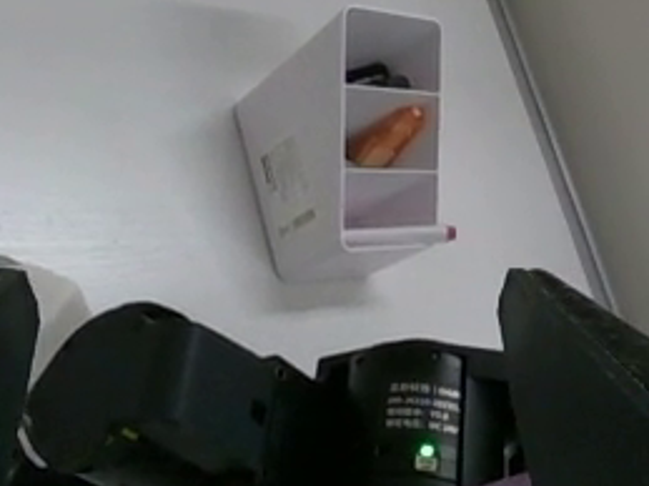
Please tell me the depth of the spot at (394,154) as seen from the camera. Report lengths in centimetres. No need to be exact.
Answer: 71
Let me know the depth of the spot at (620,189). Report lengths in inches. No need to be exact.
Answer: 38
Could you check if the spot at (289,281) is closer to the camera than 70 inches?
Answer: Yes.
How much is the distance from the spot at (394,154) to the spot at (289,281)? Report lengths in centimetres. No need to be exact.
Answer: 12
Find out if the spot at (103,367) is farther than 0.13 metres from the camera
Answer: Yes.
